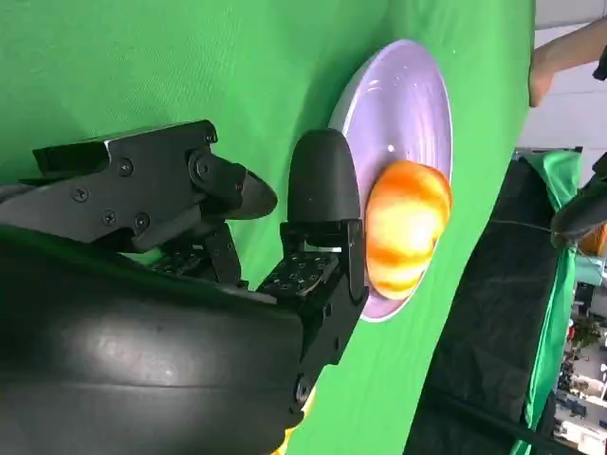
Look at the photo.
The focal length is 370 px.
I need to know: is point (434, 227) over 42 centimetres from the camera? Return a boolean.
Answer: false
closest to cam between point (418, 50) and point (340, 373)?
Answer: point (418, 50)
What is the distance between the camera and point (410, 216)? Measure in centimetres.
Answer: approx. 26.4 centimetres
Depth estimate for point (420, 217), please. Measure in centimetres.
Answer: approx. 26.4 centimetres
How far back from the lens is point (415, 207)? Measure in centimetres.
Answer: approx. 26.4 centimetres
Is distance camera to point (422, 233) smaller than 20 centimetres? Return a boolean.
Answer: false
